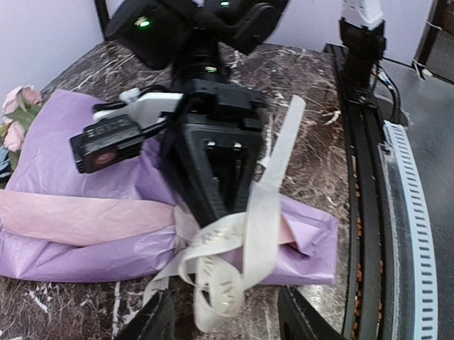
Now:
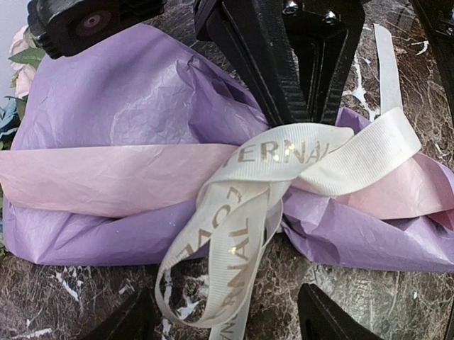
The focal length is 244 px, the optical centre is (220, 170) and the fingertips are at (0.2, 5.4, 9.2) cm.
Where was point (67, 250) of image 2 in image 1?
[45, 267]
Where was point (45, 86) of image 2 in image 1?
[34, 145]
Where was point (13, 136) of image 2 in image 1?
[7, 179]
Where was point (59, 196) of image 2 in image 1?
[44, 227]
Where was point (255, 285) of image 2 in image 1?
[178, 298]
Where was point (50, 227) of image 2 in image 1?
[31, 251]
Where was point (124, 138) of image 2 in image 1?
[91, 192]
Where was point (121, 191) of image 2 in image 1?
[89, 227]
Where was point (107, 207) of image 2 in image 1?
[77, 238]
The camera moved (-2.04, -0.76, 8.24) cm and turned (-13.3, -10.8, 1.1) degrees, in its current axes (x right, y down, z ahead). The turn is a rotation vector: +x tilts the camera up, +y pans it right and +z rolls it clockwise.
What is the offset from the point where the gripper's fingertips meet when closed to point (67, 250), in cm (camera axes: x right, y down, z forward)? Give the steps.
Match in image 1: (45, 267)
Lens distortion: too large to triangulate
Estimated depth ≈ 14.4 cm
Right of the camera ≈ -10.9 cm
Down from the camera ≈ 5.7 cm
From the fingertips = (right, down, depth) - fingertips = (-10.9, 5.7, 14.4) - (0.2, 5.4, 9.2) = (-11.1, 0.3, 5.2) cm
Between the fingers? no
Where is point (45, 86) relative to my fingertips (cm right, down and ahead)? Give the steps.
Match in image 1: (34, 145)
Lens distortion: too large to triangulate
Estimated depth ≈ 15.1 cm
Right of the camera ≈ -14.0 cm
Down from the camera ≈ -6.8 cm
From the fingertips = (right, down, depth) - fingertips = (-14.0, -6.8, 15.1) - (0.2, 5.4, 9.2) = (-14.2, -12.2, 5.9) cm
Between the fingers? no
